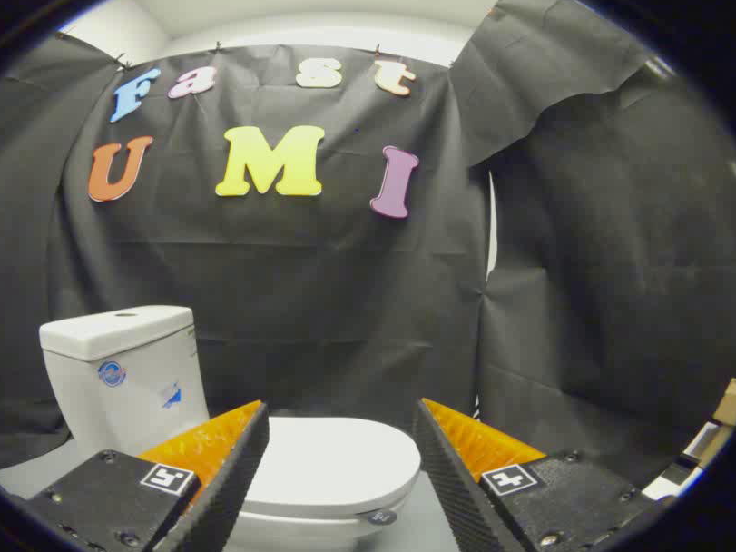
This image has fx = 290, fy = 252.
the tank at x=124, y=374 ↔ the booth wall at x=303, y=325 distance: 81.2 centimeters
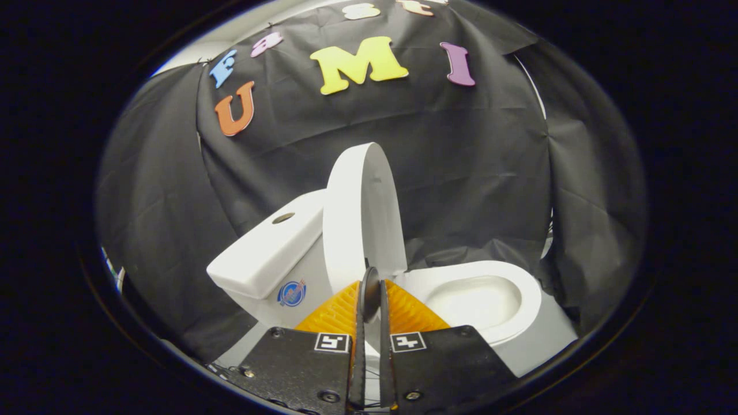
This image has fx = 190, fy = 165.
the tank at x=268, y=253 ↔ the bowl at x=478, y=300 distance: 53.7 centimeters
